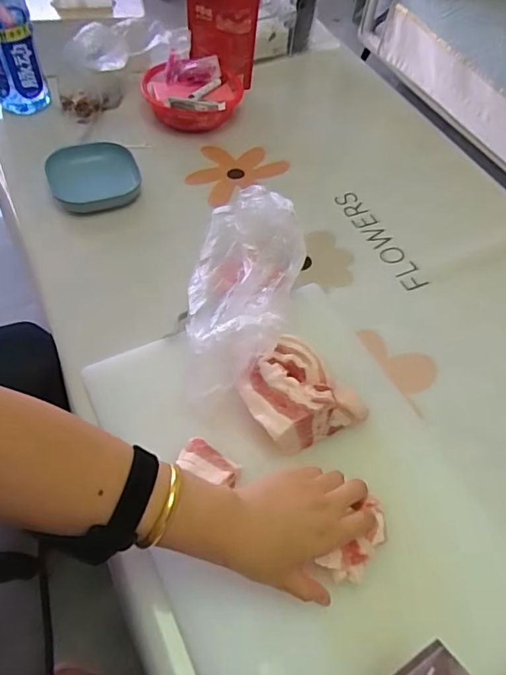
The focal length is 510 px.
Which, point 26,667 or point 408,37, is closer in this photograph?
point 26,667

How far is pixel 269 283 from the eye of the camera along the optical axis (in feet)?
1.72

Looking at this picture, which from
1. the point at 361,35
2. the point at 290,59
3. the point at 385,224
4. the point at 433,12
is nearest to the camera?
the point at 385,224

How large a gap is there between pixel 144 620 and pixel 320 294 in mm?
431

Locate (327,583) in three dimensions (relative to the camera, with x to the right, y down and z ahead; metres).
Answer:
(0.067, 0.221, 0.456)

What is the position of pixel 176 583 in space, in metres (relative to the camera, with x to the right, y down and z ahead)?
(-0.067, 0.218, 0.449)

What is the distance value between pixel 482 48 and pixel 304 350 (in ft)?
4.22

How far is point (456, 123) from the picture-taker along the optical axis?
1487mm

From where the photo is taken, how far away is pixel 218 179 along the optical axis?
2.772 feet

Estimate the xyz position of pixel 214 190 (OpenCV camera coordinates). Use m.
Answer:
(-0.063, -0.239, 0.825)

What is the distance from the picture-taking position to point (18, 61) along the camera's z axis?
0.82 m

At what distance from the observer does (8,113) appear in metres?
0.93

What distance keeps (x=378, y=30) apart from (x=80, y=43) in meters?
1.31

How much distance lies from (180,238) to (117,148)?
229 millimetres

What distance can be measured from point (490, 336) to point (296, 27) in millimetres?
773

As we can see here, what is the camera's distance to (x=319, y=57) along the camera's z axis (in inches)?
43.51

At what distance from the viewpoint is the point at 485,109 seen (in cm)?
139.6

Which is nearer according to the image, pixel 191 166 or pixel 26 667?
pixel 26 667

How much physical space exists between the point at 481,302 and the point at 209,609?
528 mm

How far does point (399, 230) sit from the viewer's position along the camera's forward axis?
0.79m

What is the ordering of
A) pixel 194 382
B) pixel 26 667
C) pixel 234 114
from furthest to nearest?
pixel 234 114 → pixel 194 382 → pixel 26 667

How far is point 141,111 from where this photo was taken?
3.095 ft

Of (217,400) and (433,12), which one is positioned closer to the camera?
(217,400)
